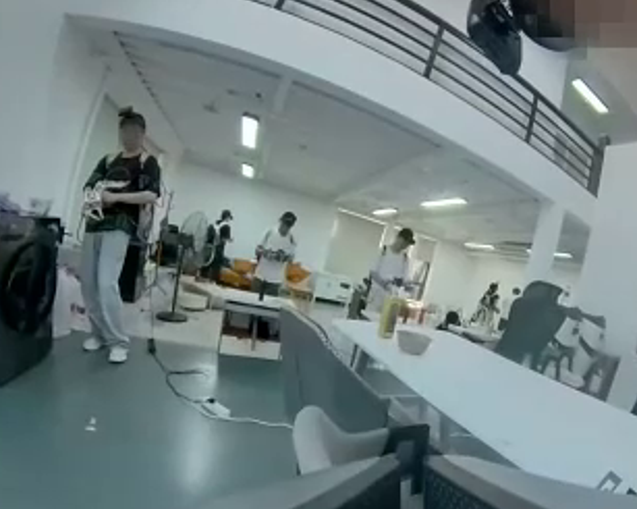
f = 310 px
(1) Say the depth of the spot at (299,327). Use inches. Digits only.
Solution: 28.8
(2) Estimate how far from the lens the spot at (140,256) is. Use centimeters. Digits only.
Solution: 417.4
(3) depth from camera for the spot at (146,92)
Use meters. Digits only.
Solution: 3.938
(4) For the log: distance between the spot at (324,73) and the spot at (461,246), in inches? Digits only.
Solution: 176.4
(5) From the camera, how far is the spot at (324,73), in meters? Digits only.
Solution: 2.427
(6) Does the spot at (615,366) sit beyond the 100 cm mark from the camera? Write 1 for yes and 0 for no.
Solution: 1
